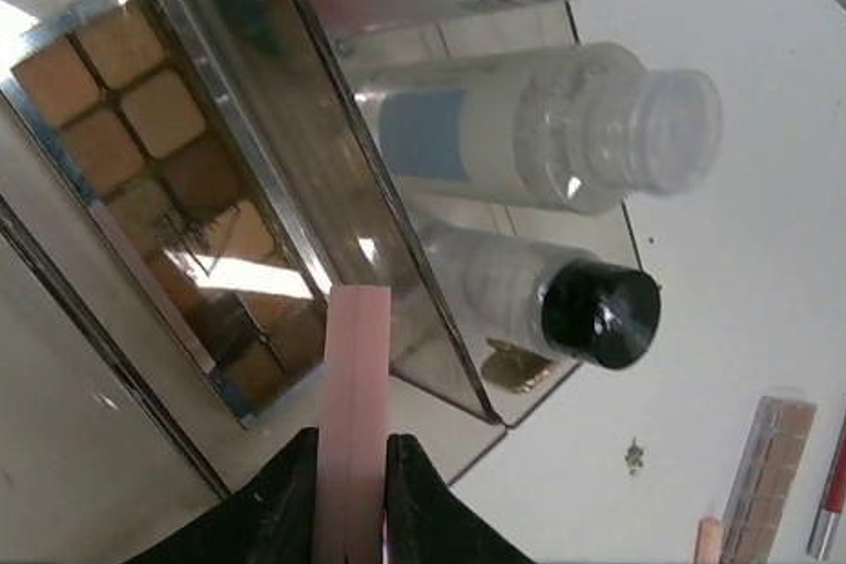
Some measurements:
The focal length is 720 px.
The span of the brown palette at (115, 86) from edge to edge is 0.046 m.
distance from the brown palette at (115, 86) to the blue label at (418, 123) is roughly 0.082 m
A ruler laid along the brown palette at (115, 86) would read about 0.123 m.
